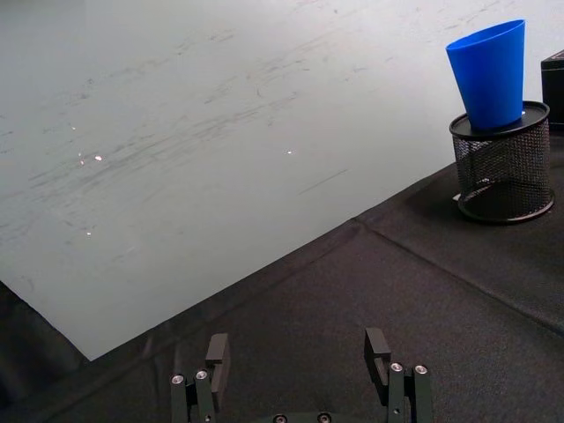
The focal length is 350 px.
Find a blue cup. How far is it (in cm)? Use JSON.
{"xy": [486, 57], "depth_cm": 29.3}
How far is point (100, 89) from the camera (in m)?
0.563
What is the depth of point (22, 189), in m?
0.574
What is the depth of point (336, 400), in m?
0.254
